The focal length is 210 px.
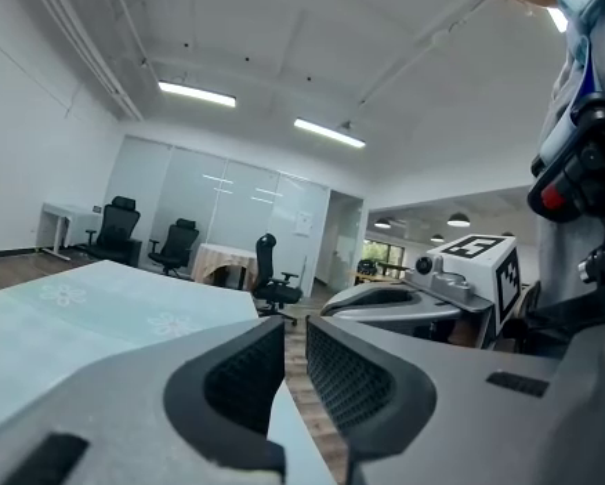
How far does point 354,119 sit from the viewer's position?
3.549m

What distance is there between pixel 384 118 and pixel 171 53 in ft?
13.274

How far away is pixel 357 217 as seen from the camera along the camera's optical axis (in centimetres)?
453.1

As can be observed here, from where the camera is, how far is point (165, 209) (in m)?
3.380

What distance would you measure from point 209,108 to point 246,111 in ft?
2.565

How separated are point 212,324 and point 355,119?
4.126 meters

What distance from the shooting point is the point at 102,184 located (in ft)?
9.646

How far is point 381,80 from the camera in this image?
258.8 centimetres

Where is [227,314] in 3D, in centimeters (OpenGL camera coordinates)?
(-28.4, -28.1, -76.3)

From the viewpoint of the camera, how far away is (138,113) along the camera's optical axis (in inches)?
110.80

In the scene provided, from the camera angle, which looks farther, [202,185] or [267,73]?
[202,185]

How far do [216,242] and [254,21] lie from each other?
11.982 feet

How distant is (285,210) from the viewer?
4.059 meters

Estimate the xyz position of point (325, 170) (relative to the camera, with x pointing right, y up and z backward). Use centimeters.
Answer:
(49.9, 153.2, -427.0)

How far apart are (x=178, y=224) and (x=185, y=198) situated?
22.74 inches

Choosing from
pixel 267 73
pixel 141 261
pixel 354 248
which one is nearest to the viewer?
pixel 267 73

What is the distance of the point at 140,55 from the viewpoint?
1677mm

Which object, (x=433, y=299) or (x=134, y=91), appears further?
(x=134, y=91)

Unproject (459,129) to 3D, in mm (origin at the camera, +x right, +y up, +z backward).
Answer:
(2332, 1580, -2380)

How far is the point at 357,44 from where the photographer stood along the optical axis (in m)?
2.079

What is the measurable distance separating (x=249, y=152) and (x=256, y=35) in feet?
6.883

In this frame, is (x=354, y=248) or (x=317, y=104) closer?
(x=317, y=104)

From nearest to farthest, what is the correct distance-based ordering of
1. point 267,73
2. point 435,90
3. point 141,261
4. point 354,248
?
point 435,90 < point 267,73 < point 141,261 < point 354,248
